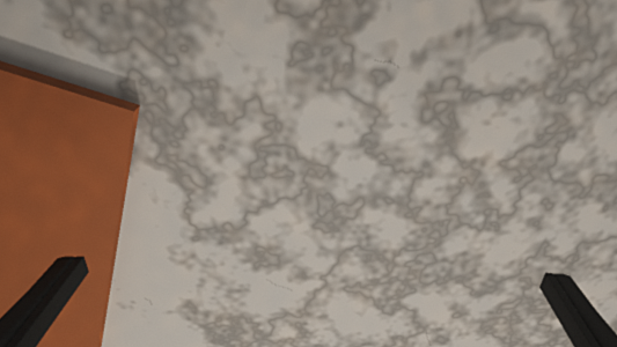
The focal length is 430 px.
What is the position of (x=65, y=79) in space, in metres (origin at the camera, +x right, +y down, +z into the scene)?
(-0.056, -0.022, 0.103)

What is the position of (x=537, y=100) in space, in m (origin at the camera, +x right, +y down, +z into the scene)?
(0.057, -0.018, 0.104)

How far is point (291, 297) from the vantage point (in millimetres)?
141

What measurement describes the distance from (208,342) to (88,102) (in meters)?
0.093

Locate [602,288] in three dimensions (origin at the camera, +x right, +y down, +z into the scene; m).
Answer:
(0.099, 0.039, 0.138)

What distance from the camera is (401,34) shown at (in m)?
0.097

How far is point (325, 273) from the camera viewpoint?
13.5cm

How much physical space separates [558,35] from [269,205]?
8.4cm

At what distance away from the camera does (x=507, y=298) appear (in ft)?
0.462

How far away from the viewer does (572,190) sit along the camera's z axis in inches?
4.64

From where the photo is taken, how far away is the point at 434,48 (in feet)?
0.322

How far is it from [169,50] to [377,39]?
0.155 ft

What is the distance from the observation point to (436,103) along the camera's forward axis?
105mm

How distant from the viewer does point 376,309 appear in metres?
0.144

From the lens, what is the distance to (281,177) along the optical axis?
0.382ft

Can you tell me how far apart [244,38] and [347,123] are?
0.032 metres
